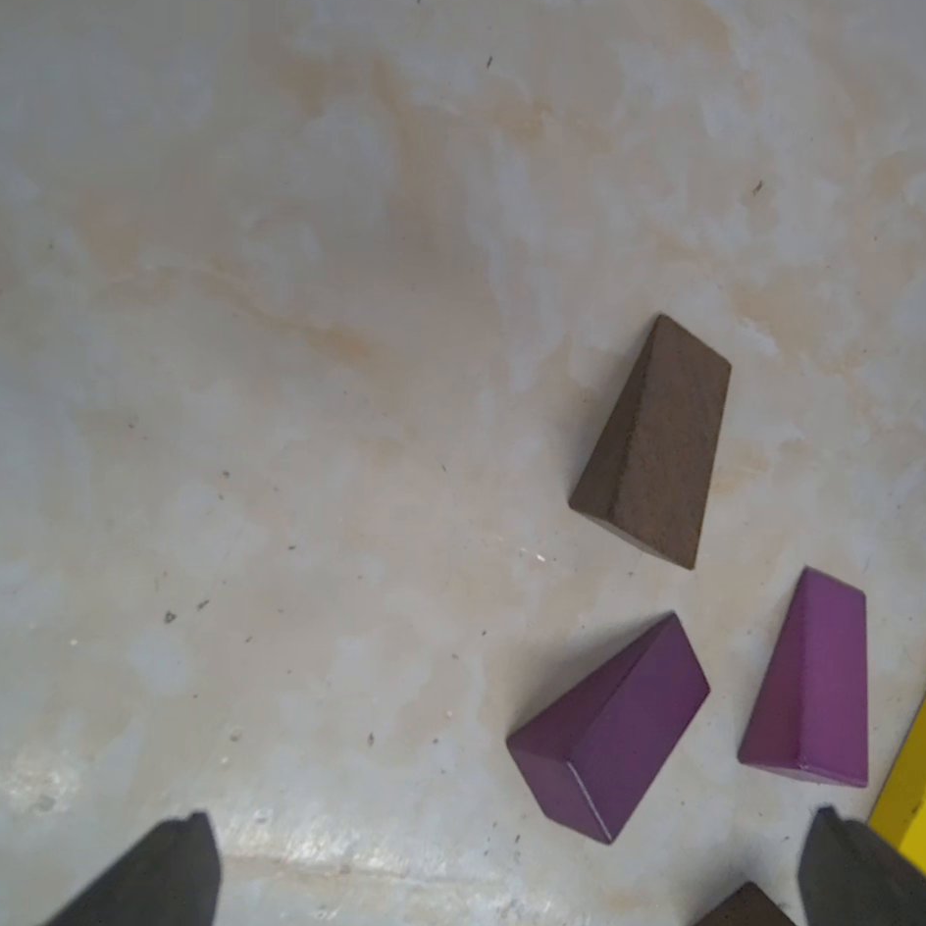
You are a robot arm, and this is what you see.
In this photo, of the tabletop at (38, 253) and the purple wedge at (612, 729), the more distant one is the purple wedge.
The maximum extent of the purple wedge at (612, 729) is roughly 6.2 cm.
